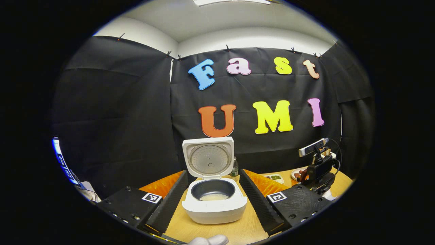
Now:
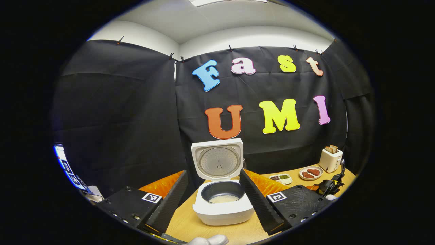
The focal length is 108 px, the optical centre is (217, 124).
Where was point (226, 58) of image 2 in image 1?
[223, 57]
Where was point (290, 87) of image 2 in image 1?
[284, 88]
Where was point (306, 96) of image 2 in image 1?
[300, 98]
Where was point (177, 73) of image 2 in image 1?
[173, 71]
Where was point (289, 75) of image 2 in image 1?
[284, 77]
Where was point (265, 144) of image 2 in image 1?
[257, 144]
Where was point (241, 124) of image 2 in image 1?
[233, 124]
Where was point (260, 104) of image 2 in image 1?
[254, 105]
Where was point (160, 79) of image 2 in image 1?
[156, 76]
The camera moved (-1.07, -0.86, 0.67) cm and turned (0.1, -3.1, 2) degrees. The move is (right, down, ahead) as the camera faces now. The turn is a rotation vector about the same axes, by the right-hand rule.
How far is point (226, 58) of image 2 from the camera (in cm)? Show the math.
Same point in image 1: (223, 57)
Lens distortion: too large to triangulate
Depth by eye ≈ 84.1 cm
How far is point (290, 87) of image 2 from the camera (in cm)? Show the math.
Same point in image 1: (284, 88)
Lens distortion: too large to triangulate
Depth by eye ≈ 71.3 cm
